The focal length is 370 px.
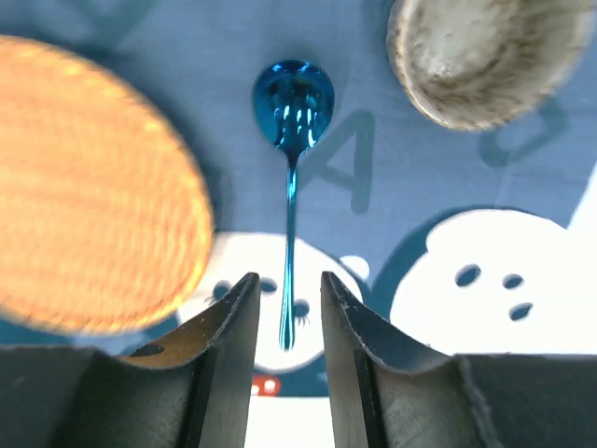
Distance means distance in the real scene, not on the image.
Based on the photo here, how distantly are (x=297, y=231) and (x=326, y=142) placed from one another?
0.192 feet

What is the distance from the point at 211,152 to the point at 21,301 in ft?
0.540

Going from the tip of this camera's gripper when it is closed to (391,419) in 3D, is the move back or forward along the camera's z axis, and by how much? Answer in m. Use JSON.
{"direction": "back", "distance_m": 0.093}

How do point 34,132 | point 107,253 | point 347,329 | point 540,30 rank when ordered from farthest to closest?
point 107,253 > point 34,132 > point 540,30 > point 347,329

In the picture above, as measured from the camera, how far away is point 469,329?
0.888 ft

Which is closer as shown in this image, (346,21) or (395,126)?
(346,21)

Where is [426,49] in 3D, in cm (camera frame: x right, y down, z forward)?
(6.0, -8.4, 17.1)

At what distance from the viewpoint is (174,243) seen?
0.706 feet

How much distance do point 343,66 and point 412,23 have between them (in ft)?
0.117

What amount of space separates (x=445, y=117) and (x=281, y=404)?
274 mm

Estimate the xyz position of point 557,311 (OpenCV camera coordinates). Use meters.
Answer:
(0.187, 0.061, 0.261)

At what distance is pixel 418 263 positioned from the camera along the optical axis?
0.784 ft

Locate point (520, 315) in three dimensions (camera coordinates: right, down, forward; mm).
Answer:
(162, 65, 264)

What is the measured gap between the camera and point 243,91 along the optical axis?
0.603ft

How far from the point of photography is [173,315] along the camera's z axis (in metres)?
0.264

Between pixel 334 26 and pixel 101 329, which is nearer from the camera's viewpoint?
pixel 334 26

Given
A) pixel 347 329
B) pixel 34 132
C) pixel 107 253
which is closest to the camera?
pixel 347 329

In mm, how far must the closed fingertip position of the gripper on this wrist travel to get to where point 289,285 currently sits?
99

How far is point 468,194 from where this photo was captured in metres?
0.213

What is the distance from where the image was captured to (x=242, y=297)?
112 millimetres

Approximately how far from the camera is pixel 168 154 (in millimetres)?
183

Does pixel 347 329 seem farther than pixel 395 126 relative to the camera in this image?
No

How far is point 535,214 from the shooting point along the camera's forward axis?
0.220m

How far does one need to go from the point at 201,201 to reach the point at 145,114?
0.050m

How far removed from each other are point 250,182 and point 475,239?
144 mm

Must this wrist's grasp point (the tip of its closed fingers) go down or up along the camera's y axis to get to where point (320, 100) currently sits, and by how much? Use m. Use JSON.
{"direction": "up", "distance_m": 0.077}

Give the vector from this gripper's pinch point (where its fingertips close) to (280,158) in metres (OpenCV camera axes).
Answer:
(-0.006, -0.058, 0.053)
